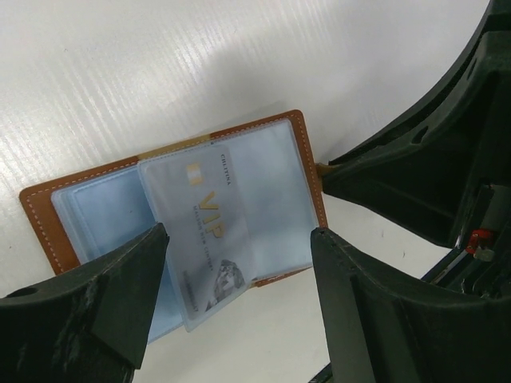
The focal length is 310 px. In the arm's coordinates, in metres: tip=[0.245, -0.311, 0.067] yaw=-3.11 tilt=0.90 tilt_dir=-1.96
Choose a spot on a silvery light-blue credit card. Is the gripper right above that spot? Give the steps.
Silvery light-blue credit card: at (192, 191)
Where the gripper would land: (221, 224)
Gap right in the picture: about -0.017 m
Gap up in the picture: about 0.020 m
Picture right, in the arm's axes = (cos(yaw), sin(yaw)) = (cos(-3.11), sin(-3.11)) = (-1.000, -0.032)
Picture up, in the arm's axes = (-sin(yaw), cos(yaw)) = (0.032, -1.000)
Move = gap right * picture right + gap up * picture up = -0.017 * (-1.000, -0.032) + 0.020 * (0.032, -1.000) = (0.018, -0.019) m
New position = tip + move = (0.245, -0.311) + (0.018, -0.019) = (0.263, -0.330) m
Length of the move = sqrt(0.018^2 + (-0.019)^2) = 0.026 m
Lined up (within 0.02 m)? 0.026 >= 0.02, so no
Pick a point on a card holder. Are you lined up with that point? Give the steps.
Card holder: at (84, 213)
Where the gripper would land: (221, 224)
Gap right in the picture: about -0.068 m
Gap up in the picture: about 0.009 m
Picture right, in the arm's axes = (cos(yaw), sin(yaw)) = (cos(-3.11), sin(-3.11)) = (-1.000, -0.032)
Picture up, in the arm's axes = (-sin(yaw), cos(yaw)) = (0.032, -1.000)
Move = gap right * picture right + gap up * picture up = -0.068 * (-1.000, -0.032) + 0.009 * (0.032, -1.000) = (0.068, -0.007) m
New position = tip + move = (0.245, -0.311) + (0.068, -0.007) = (0.313, -0.318) m
Length of the move = sqrt(0.068^2 + (-0.007)^2) = 0.068 m
Lined up (within 0.02 m)? 0.068 >= 0.02, so no
